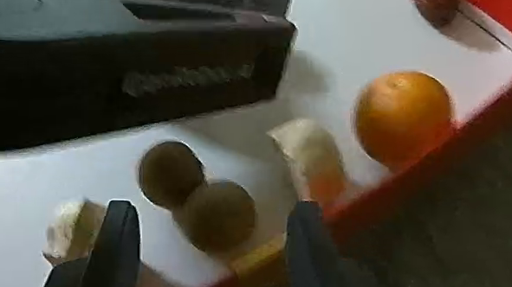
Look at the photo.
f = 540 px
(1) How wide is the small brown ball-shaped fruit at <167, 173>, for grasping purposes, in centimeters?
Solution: Approximately 2 centimeters
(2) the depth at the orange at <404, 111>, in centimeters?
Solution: Approximately 15 centimeters
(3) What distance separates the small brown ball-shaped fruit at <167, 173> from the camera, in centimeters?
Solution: Approximately 16 centimeters
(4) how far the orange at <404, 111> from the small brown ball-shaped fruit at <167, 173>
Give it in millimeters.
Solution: Approximately 74 millimeters
